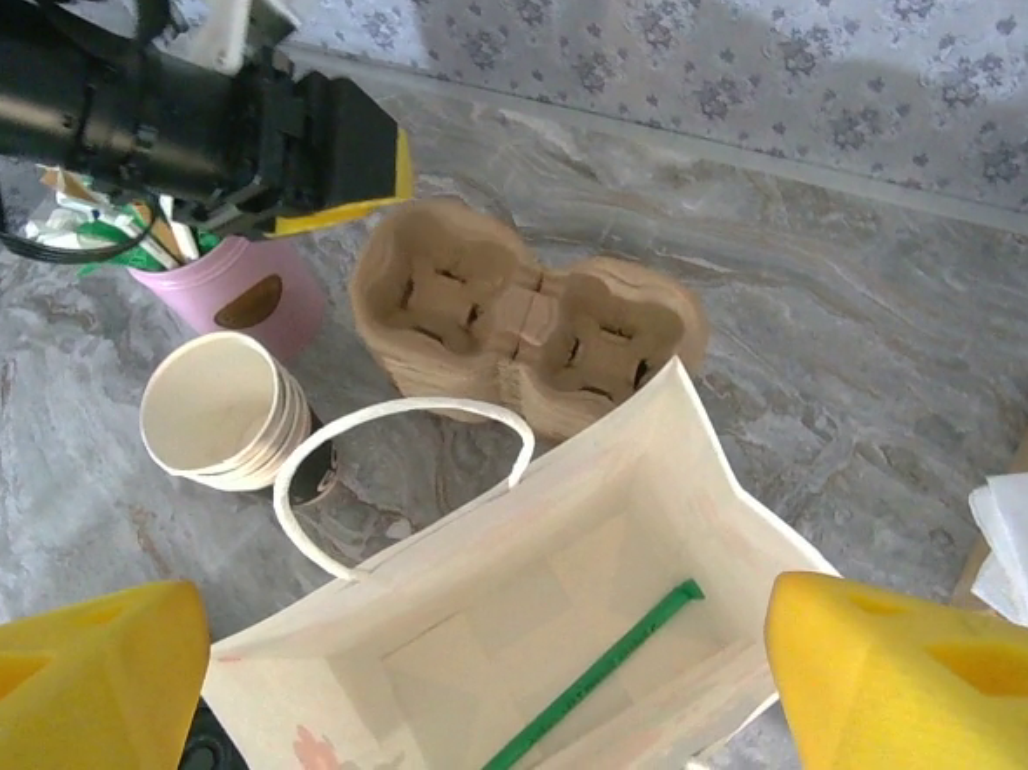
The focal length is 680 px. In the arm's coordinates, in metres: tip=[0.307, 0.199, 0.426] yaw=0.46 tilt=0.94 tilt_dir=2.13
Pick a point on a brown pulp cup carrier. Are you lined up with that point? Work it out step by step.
Brown pulp cup carrier: pixel (460, 312)
Spot straight below the gripper: (575, 693)
Error right in the image ≈ -0.052 m
Error up in the image ≈ 0.226 m
Image right, in the arm's axes = (cos(yaw), sin(yaw)) = (cos(0.46), sin(0.46)) = (0.896, 0.444)
Image up, in the arm's axes = (-sin(yaw), cos(yaw)) = (-0.444, 0.896)
Move = error right × image right + error up × image up = -0.052 × (0.896, 0.444) + 0.226 × (-0.444, 0.896) = (-0.147, 0.179) m
Target = tip + move = (0.307, 0.199) + (-0.147, 0.179) = (0.160, 0.378) m
Length of the move = √((-0.147)² + 0.179²) = 0.232 m
Lined up (within 0.02 m)? 0.232 ≥ 0.02, so no
